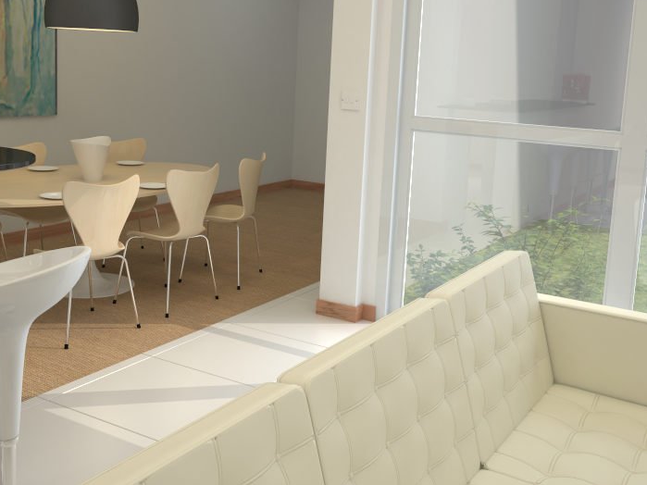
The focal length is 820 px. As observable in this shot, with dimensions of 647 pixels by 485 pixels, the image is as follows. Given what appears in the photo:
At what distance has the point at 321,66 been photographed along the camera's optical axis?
9634 mm

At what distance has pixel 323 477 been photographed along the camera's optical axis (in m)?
1.72

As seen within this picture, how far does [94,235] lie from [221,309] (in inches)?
42.7

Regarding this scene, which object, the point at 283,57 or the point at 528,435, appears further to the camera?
the point at 283,57

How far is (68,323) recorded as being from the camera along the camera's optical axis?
4.38 metres

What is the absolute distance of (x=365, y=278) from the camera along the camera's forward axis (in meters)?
5.08

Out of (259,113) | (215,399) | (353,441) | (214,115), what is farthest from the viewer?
(259,113)

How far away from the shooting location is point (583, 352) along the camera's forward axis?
3.00 m

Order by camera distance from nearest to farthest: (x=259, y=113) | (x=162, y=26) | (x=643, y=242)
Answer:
(x=643, y=242) < (x=162, y=26) < (x=259, y=113)

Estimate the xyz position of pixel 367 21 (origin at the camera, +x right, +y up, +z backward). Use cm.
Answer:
(26, 128, -468)

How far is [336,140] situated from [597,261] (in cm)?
163

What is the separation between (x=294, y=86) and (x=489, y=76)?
5.54 m

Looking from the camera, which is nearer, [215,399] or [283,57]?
[215,399]

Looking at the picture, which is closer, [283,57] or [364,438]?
[364,438]

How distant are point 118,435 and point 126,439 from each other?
1.9 inches

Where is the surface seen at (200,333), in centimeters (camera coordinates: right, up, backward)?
(-71, -52, -471)

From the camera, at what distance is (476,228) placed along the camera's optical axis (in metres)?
4.73

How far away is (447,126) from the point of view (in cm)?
470

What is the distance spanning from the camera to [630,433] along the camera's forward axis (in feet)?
8.87

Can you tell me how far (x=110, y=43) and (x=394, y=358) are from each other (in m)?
5.85

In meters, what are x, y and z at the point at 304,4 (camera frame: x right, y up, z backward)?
(-0.23, 2.84, -9.62)

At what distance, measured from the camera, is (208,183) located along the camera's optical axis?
5.10m

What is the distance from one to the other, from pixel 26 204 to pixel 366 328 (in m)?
2.98
